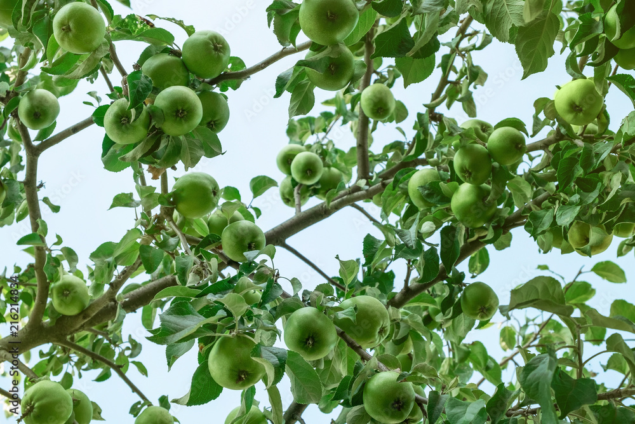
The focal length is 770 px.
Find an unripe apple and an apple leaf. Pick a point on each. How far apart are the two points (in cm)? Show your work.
Unripe apple: at (206, 54), depth ≈ 97.5 cm
Apple leaf: at (537, 42), depth ≈ 83.7 cm
Gap in the image plane ≈ 38.3 cm
Depth gap = 97.5 − 83.7 = 13.8 cm
Straight-line distance = √(gap in the image plane² + depth gap²) = √(38.3² + 13.8²) = 40.7 cm
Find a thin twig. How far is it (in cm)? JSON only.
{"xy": [260, 65], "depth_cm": 99.0}
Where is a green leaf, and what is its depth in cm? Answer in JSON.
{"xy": [540, 297], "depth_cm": 89.6}
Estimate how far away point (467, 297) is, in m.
1.052
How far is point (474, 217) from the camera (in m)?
1.026
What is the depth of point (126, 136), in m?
0.903
